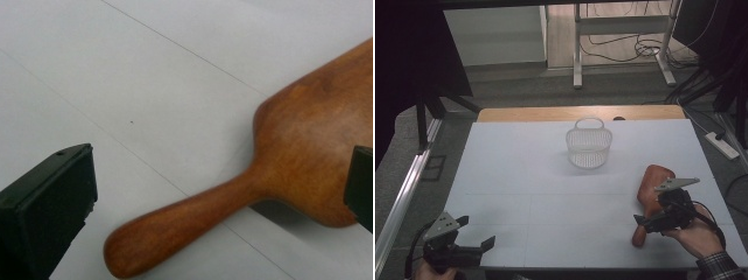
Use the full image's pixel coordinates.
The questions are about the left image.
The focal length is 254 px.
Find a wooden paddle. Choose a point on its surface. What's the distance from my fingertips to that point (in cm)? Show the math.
Where the fingertips would meet: at (215, 154), depth ≈ 11.2 cm
Wooden paddle: at (322, 145), depth ≈ 13.0 cm
Ahead = object depth − fingertip depth = 13.0 − 11.2 = 1.8 cm
Right of the fingertips ≈ 5.7 cm
Down from the fingertips ≈ -0.4 cm
Distance = √(ahead² + right² + down²) = √(1.8² + 5.7² + (-0.4)²) = 6.0 cm
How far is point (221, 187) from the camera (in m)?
0.14
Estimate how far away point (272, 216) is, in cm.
16.1
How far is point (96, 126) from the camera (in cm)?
19.0
